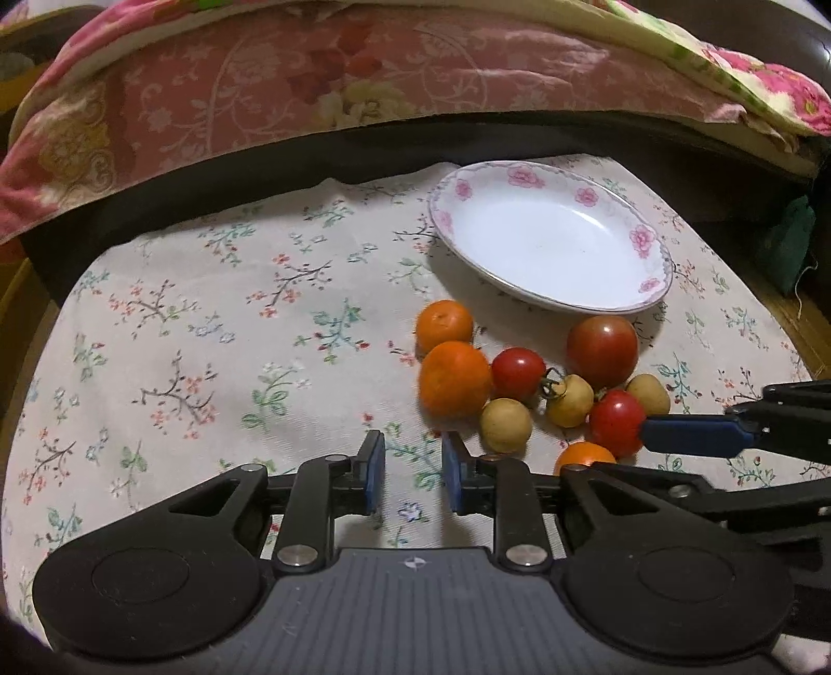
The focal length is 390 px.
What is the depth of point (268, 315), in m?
0.226
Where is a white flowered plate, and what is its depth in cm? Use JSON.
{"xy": [540, 230], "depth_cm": 28.4}
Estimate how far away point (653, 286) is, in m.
0.229
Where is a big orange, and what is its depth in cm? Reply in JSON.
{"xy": [454, 378], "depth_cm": 17.0}
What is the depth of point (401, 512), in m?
0.163
